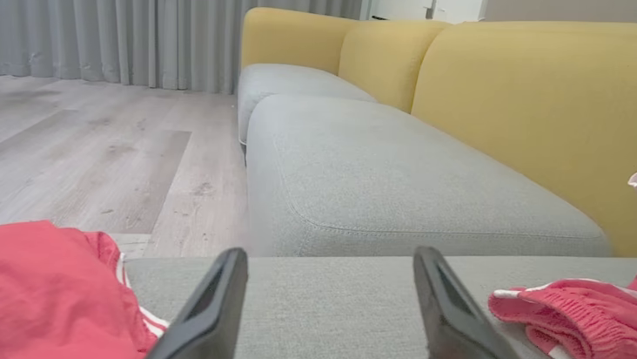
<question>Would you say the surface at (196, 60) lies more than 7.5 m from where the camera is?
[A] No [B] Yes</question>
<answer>[A] No</answer>
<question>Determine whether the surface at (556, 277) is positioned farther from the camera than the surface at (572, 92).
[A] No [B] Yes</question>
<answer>[A] No</answer>
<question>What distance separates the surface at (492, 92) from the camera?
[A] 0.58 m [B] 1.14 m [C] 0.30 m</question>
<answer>[B] 1.14 m</answer>
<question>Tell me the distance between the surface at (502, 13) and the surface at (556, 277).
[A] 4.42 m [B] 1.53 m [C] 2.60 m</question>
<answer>[B] 1.53 m</answer>
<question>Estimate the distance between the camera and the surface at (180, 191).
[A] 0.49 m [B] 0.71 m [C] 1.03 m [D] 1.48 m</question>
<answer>[D] 1.48 m</answer>
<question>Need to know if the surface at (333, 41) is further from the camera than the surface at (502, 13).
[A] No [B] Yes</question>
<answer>[B] Yes</answer>
